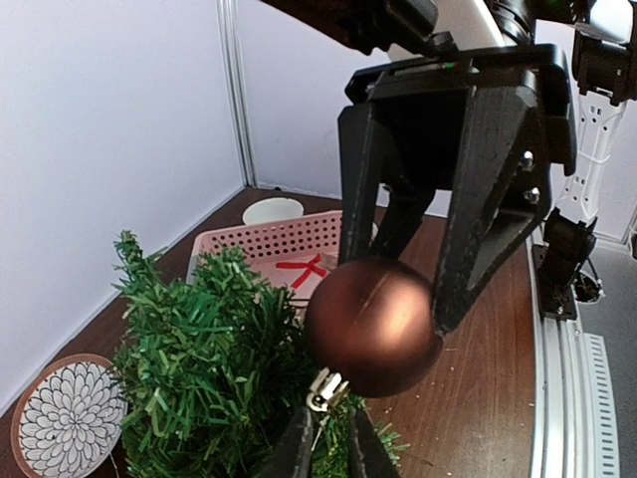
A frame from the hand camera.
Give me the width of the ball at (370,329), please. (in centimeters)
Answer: 3.9
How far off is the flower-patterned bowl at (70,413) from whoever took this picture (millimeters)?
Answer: 334
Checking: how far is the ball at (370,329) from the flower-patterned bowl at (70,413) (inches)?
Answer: 19.3
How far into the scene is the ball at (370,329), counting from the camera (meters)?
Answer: 0.093
